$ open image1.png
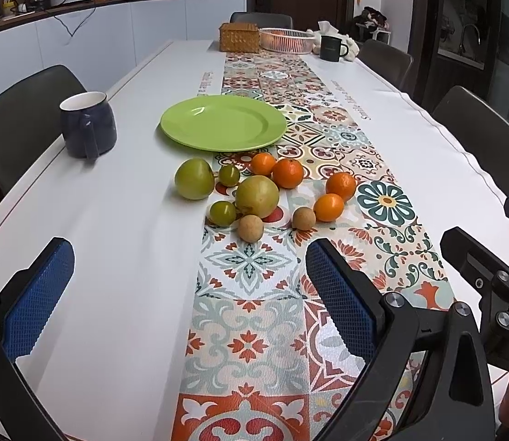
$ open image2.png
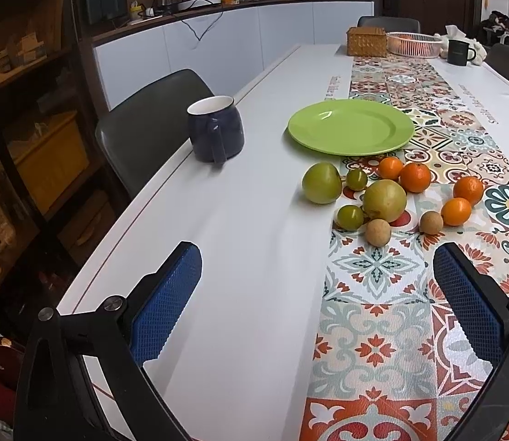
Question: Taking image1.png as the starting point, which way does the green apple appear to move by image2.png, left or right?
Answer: right

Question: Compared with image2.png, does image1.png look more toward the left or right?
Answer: right

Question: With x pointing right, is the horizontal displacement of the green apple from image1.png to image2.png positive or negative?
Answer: positive

